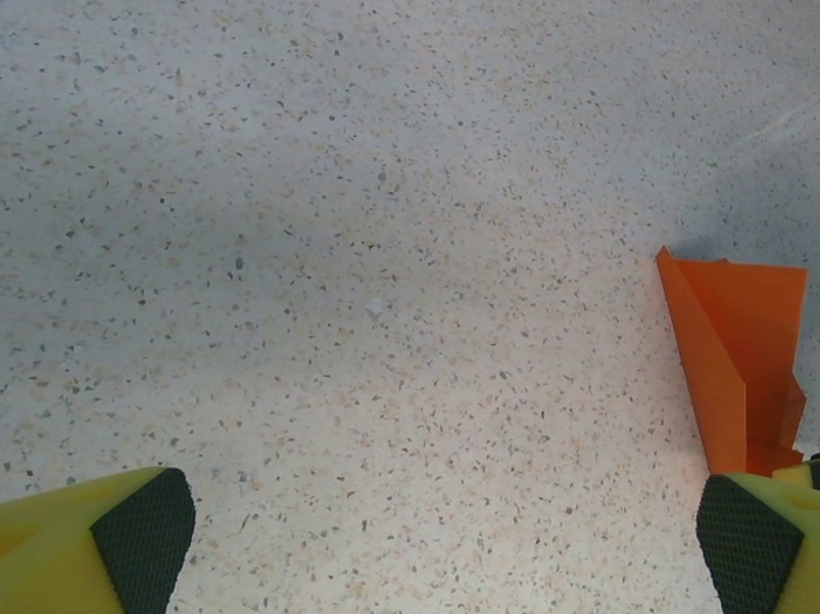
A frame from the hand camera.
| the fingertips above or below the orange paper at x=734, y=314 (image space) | below |
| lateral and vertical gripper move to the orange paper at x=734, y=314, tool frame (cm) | 17.5 to the right; 8.1 down |
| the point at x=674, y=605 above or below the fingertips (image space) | below |
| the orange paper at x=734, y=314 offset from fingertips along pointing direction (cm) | 21.9 |
